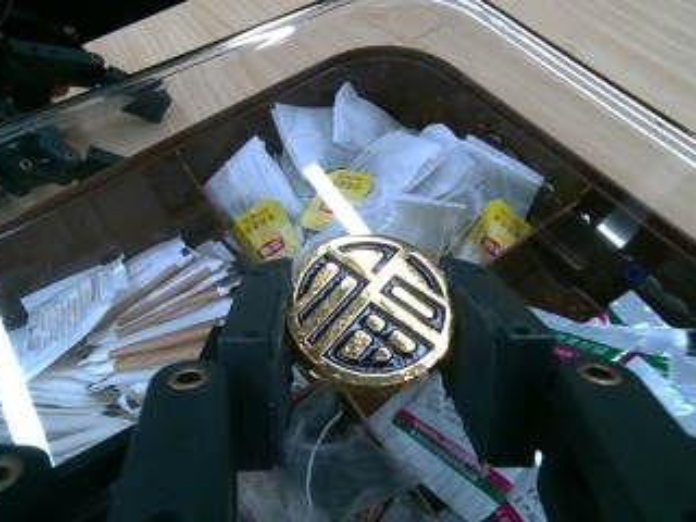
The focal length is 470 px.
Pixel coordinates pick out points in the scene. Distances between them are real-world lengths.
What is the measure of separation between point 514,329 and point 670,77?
0.313 meters

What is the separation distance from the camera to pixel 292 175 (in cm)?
22.8

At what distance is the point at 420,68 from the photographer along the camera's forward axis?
230mm

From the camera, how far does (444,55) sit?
12.73 inches

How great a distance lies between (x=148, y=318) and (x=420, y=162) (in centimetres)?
12.9

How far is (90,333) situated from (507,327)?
166 millimetres

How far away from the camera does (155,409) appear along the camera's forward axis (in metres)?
0.060

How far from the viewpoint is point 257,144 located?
0.218 metres

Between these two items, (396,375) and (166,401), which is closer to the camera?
(166,401)

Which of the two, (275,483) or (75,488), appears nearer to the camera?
(75,488)

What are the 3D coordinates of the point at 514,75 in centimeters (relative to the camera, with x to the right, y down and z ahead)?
(10.7, -12.0, 31.0)

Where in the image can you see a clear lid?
(625, 120)

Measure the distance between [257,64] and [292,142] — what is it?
14.1 cm

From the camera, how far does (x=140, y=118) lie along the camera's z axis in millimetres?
307

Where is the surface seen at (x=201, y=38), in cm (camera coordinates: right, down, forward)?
(-11.0, -16.7, 34.7)

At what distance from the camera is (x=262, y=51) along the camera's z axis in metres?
0.335

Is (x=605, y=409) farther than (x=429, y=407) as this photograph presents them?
No

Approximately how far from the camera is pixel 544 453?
75 millimetres

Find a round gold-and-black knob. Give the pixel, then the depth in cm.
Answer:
(368, 312), 9.1 cm
